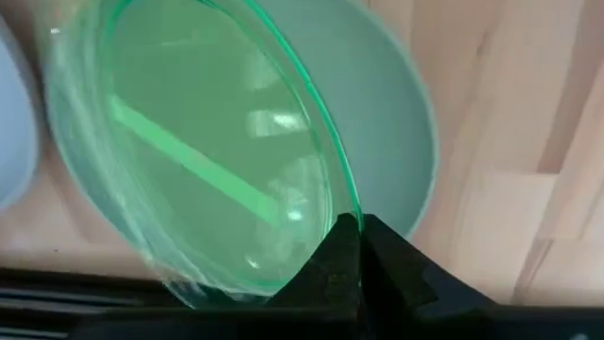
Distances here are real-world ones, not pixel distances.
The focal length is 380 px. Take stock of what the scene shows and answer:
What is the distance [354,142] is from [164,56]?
10.6 centimetres

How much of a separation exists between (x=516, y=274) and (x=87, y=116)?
28.2cm

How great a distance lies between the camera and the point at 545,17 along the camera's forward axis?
162 millimetres

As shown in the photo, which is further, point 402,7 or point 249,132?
point 249,132

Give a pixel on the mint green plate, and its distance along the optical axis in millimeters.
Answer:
(404, 127), 190 millimeters

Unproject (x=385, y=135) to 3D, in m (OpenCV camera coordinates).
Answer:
(0.044, -0.018, 0.194)

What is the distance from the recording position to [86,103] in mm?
207

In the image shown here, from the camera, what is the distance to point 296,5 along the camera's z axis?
0.567 feet

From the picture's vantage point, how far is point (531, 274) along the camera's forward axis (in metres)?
0.241

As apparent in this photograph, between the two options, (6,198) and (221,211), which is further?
(6,198)

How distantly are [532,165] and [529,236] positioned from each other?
0.172ft

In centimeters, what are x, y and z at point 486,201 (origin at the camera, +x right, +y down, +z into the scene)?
(11.1, 1.9, 21.7)

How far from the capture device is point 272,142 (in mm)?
205

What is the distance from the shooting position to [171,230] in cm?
22.4

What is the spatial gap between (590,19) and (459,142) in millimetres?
81

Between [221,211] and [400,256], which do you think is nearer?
[400,256]

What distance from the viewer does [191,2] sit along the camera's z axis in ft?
0.583

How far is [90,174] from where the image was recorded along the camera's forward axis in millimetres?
227
